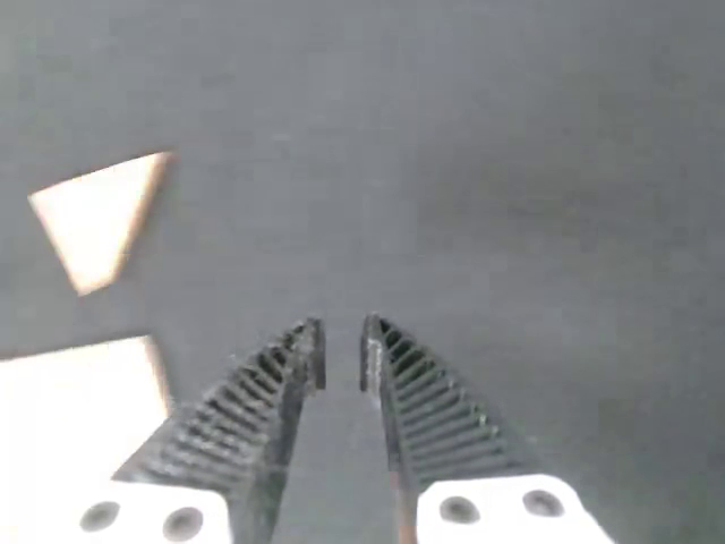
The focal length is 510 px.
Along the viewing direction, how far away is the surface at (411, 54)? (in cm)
15.7 cm
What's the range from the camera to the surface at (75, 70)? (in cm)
16.2 cm
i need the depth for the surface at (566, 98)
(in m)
0.157 m
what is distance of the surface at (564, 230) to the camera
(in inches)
6.5 in
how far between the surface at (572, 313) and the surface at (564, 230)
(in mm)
27 mm
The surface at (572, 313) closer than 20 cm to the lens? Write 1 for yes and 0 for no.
1
